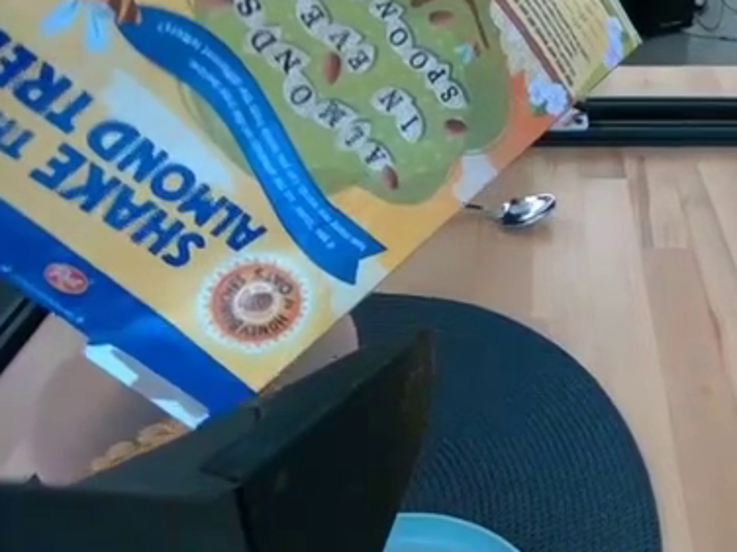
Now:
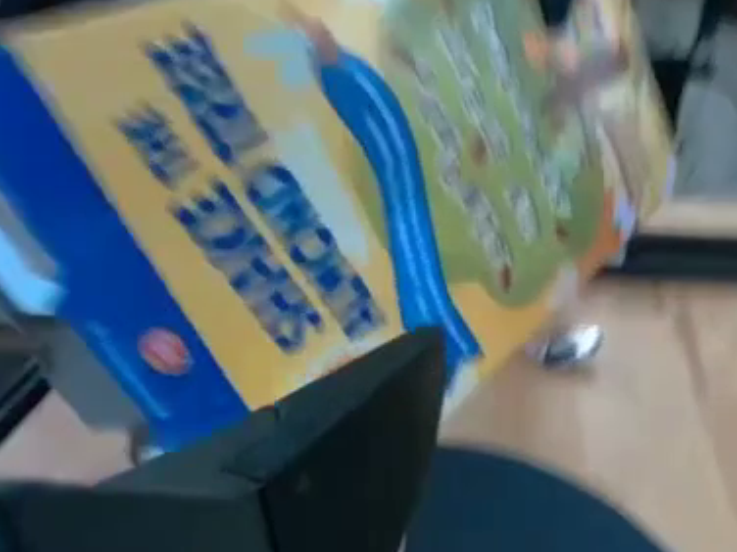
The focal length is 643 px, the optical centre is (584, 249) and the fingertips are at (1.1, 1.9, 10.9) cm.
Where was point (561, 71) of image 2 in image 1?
out of view
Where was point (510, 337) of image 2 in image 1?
[413, 228]
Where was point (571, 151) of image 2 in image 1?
[461, 41]
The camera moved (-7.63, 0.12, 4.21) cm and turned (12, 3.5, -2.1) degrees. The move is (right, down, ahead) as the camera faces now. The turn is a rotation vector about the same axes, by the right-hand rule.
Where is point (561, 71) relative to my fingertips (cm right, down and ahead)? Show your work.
Match in image 1: out of view, so can't triangulate
Depth by eye ≈ 33.3 cm
Right of the camera = (x − centre x) × depth ÷ focal length = (561 − 584) × 33.3 ÷ 643 = -1.2 cm
Down from the camera = (y − centre y) × depth ÷ focal length = (71 − 249) × 33.3 ÷ 643 = -9.2 cm
From the fingertips = (right, down, depth) − fingertips = (-1.2, -9.2, 33.3) − (1.1, 1.9, 10.9) = (-2.3, -11.1, 22.4) cm
Between the fingers? no
